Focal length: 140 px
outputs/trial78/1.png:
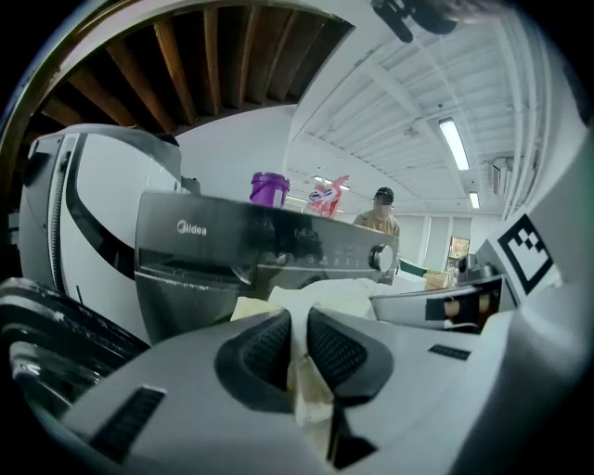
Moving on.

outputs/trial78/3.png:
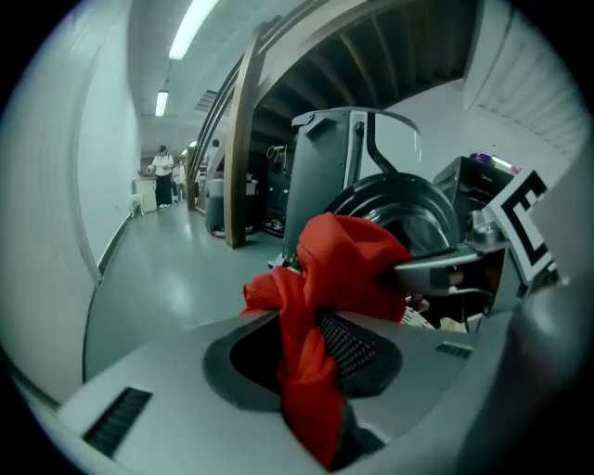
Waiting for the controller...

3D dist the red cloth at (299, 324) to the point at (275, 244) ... 1.365 metres
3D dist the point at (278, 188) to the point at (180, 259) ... 1.201 metres
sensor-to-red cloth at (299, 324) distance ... 0.082 metres
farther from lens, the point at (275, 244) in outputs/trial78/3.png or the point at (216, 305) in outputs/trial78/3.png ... The point at (275, 244) in outputs/trial78/3.png
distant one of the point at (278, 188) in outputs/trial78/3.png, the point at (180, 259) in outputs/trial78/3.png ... The point at (278, 188) in outputs/trial78/3.png
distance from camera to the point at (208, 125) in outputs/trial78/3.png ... 1.336 metres
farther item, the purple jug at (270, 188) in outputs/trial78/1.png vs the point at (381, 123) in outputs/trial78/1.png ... The point at (381, 123) in outputs/trial78/1.png
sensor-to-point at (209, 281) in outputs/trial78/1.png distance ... 0.176 metres
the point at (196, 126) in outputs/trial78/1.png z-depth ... 1.055 metres
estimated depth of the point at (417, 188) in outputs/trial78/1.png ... 2.987 metres
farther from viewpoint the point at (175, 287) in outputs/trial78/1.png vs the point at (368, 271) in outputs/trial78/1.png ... The point at (368, 271) in outputs/trial78/1.png
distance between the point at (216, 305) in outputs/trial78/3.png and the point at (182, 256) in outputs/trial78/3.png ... 0.707 metres
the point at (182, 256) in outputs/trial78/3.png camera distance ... 1.026 metres
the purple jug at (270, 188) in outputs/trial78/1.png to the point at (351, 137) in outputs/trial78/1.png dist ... 2.407 metres
